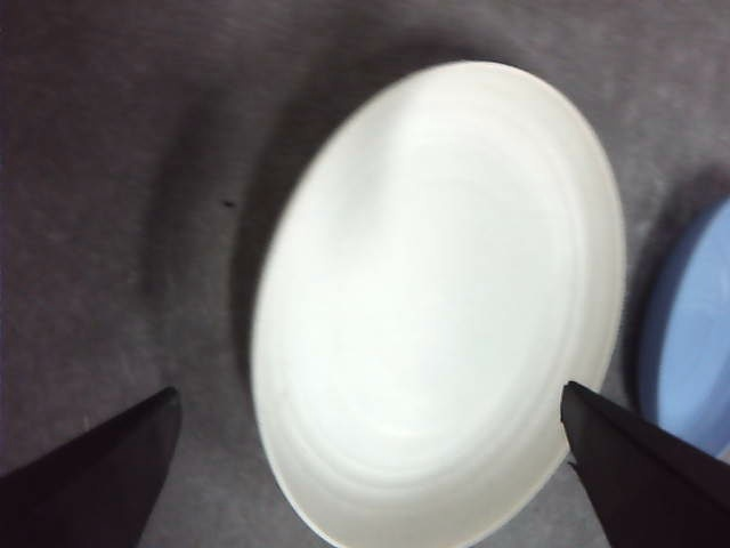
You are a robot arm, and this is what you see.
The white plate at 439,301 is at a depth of 0.234 m.
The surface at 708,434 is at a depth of 0.398 m.
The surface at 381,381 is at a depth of 0.222 m.
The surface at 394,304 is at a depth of 0.220 m.
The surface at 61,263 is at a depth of 0.149 m.
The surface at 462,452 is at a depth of 0.254 m.
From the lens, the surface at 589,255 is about 0.279 m away.
